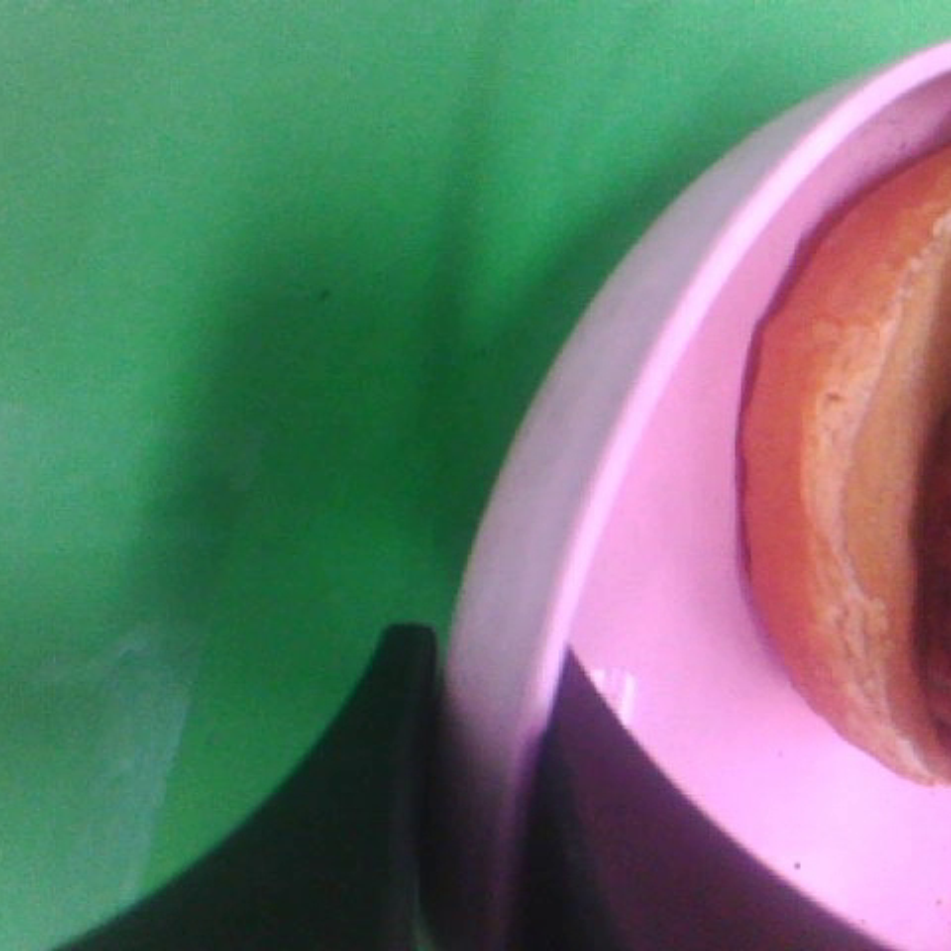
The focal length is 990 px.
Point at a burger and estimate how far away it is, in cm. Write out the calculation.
Location: (916, 498)
Edges: (920, 159), (920, 781)
Size in pixels = 781 - 159 = 622 px
Real size ≈ 8.5 cm
Distance = focal length · real size / size in pixels = 990 · 8.5 / 622 = 13.5 cm
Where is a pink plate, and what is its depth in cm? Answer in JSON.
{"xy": [668, 593], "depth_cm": 14.1}
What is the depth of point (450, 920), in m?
0.093
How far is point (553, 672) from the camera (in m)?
0.090
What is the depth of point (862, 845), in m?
0.172
